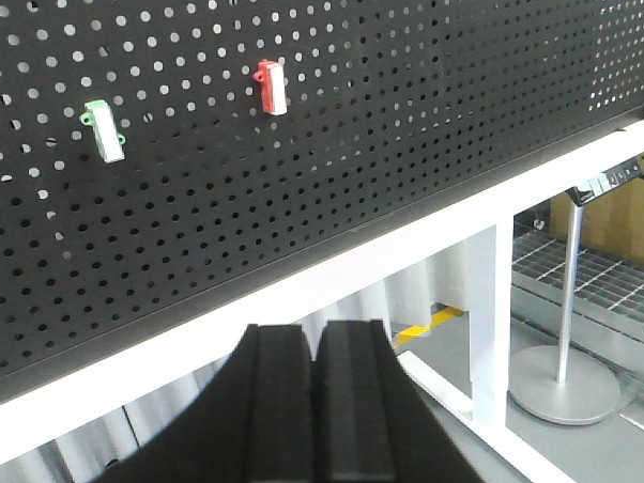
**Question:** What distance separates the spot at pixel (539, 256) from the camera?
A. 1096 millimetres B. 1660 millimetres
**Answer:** B

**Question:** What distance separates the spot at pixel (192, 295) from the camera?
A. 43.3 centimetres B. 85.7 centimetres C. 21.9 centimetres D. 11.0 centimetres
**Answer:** A

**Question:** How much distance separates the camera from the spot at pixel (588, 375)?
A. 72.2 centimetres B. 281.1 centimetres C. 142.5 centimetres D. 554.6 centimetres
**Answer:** C

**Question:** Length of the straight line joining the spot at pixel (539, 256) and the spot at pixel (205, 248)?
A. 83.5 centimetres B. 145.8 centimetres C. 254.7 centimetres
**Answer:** B

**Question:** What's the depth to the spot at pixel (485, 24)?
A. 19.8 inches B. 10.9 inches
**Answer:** A

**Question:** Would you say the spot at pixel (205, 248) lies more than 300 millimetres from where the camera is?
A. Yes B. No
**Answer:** A

